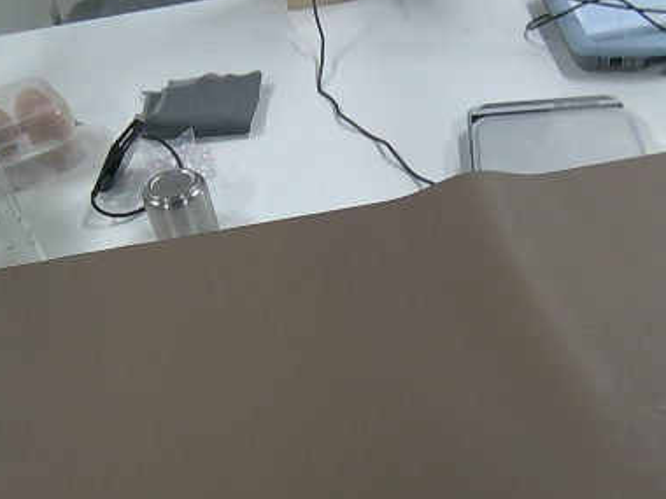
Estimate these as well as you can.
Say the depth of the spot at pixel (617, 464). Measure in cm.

approx. 37.8 cm

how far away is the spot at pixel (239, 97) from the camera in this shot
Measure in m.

approx. 0.892 m

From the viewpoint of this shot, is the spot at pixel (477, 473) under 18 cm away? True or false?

false

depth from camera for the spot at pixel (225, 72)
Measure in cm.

approx. 97.5 cm

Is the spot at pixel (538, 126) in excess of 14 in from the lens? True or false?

true

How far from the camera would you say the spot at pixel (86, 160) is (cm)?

approx. 86.3 cm

